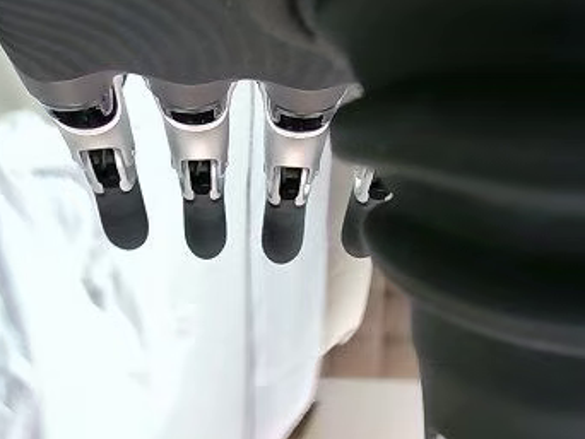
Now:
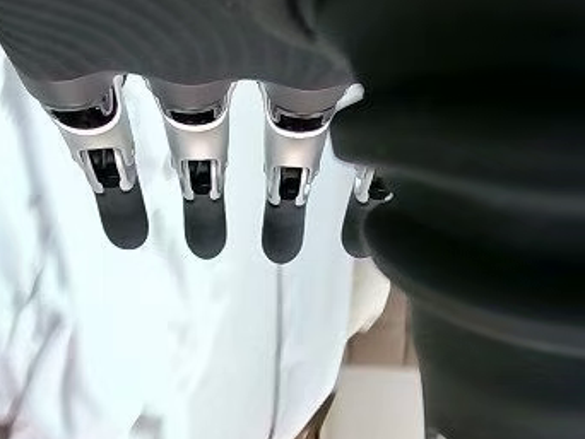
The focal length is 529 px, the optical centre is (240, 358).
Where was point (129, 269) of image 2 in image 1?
[90, 328]
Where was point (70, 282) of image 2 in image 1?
[34, 350]
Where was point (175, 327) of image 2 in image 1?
[139, 372]
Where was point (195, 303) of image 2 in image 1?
[159, 346]
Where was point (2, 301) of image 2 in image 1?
out of view
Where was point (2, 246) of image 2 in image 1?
out of view
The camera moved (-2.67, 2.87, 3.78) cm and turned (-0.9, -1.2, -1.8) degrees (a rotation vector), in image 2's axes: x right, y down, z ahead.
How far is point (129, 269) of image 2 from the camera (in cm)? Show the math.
In image 1: (90, 328)
Lens distortion: small
Without the rotation = (90, 328) rotated by (0.9, 1.2, 1.8) degrees = (103, 315)
Disparity in y = 315 - 269 = 46 px
Pixels from centre = 315 - 358 = -43 px
Depth = (focal length * move down - pixels from centre * move ahead) / disparity = (529 * 2.87 - (-43) * 3.78) / 46 = (1518.23 - (-162.54)) / 46 = 1680.77 / 46 = 36.5 cm
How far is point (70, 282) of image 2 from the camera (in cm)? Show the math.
In image 1: (34, 350)
Lens distortion: small
Without the rotation = (34, 350) rotated by (0.9, 1.2, 1.8) degrees = (47, 336)
Disparity in y = 336 - 282 = 54 px
Pixels from centre = 336 - 358 = -22 px
Depth = (focal length * move down - pixels from centre * move ahead) / disparity = (529 * 2.87 - (-22) * 3.78) / 54 = (1518.23 - (-83.16)) / 54 = 1601.39 / 54 = 29.7 cm
